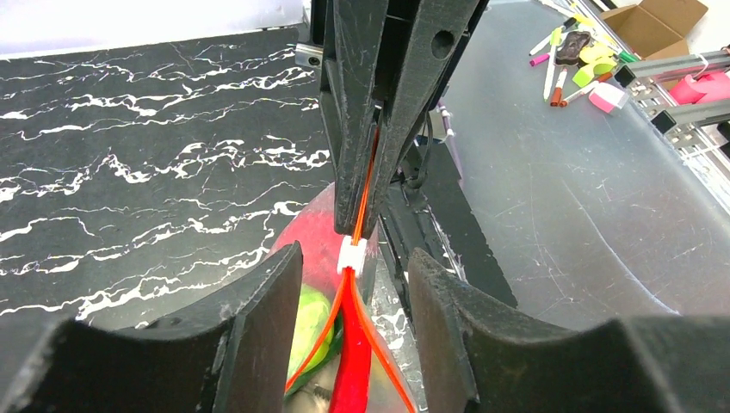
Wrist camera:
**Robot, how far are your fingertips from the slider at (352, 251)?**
0.1 in

